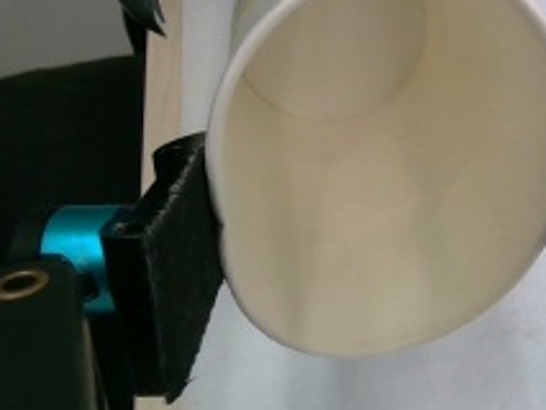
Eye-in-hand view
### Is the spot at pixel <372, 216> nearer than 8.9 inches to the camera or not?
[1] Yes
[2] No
[1]

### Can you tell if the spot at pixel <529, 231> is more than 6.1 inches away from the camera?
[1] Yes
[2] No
[2]

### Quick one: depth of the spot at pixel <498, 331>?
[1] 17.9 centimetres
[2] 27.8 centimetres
[1]

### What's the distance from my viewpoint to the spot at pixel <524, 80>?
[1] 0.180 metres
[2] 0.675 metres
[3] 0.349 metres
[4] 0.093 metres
[4]

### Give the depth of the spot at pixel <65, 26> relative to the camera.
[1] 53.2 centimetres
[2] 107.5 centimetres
[2]

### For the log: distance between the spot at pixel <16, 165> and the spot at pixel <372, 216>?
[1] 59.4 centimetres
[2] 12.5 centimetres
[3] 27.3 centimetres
[3]

